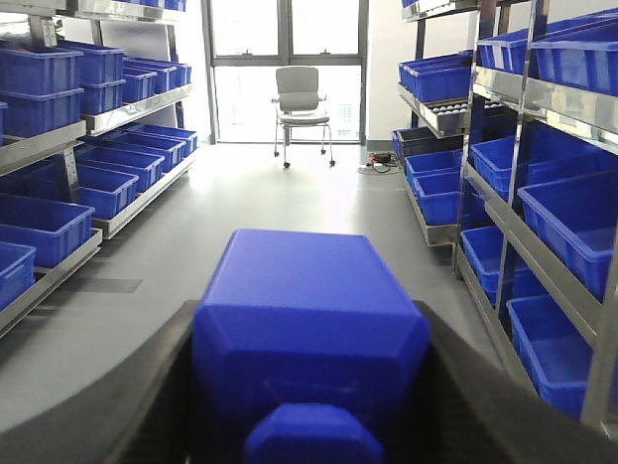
(1) depth of pixel column 172, row 361
Give it in meters.
Solution: Depth: 0.09 m.
(2) Looking at this photo, would you say pixel column 53, row 190 is nearer to the camera than pixel column 472, row 280?
Solution: no
(3) Checking: how far is pixel column 53, row 190 from pixel column 89, row 297 in meters?
Solution: About 0.63 m.
(4) How far away does pixel column 89, row 297 sit from the point where this was shot in meters?
Solution: It's roughly 2.27 m from the lens.
(5) Where along the depth axis is pixel column 72, row 65, counting from the camera in meters?
Solution: 2.08 m, roughly.
(6) what is distance between pixel column 474, row 293 and pixel column 72, row 65
Give it in meters.
Solution: The distance is about 1.94 m.
